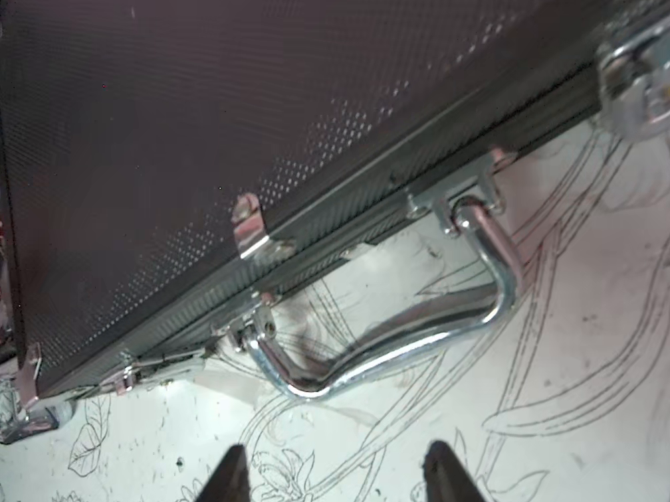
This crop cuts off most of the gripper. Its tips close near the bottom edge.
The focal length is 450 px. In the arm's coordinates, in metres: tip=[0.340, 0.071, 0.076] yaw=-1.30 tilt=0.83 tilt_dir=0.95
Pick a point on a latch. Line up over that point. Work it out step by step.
Latch: at (663, 72)
Going straight down, the gripper lands at: (454, 405)
Error right in the picture ≈ 0.063 m
Error up in the picture ≈ 0.079 m
Picture right, in the arm's axes = (cos(yaw), sin(yaw)) = (cos(-1.30), sin(-1.30)) = (0.267, -0.964)
Picture up, in the arm's axes = (-sin(yaw), cos(yaw)) = (0.964, 0.267)
Move = error right × picture right + error up × picture up = 0.063 × (0.267, -0.964) + 0.079 × (0.964, 0.267) = (0.093, -0.040) m
Target = tip + move = (0.340, 0.071) + (0.093, -0.040) = (0.433, 0.031) m
Length of the move = √(0.093² + (-0.040)²) = 0.101 m
Lined up to begin with (within 0.02 m)? 0.101 ≥ 0.02, so no
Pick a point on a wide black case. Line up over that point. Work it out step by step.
Wide black case: at (300, 12)
Going straight down, the gripper lands at: (454, 405)
Error right in the picture ≈ -0.016 m
Error up in the picture ≈ 0.107 m
Picture right, in the arm's axes = (cos(yaw), sin(yaw)) = (cos(-1.30), sin(-1.30)) = (0.267, -0.964)
Picture up, in the arm's axes = (-sin(yaw), cos(yaw)) = (0.964, 0.267)
Move = error right × picture right + error up × picture up = -0.016 × (0.267, -0.964) + 0.107 × (0.964, 0.267) = (0.099, 0.044) m
Target = tip + move = (0.340, 0.071) + (0.099, 0.044) = (0.439, 0.115) m
Length of the move = √(0.099² + 0.044²) = 0.108 m
Lined up to begin with (within 0.02 m)? 0.108 ≥ 0.02, so no
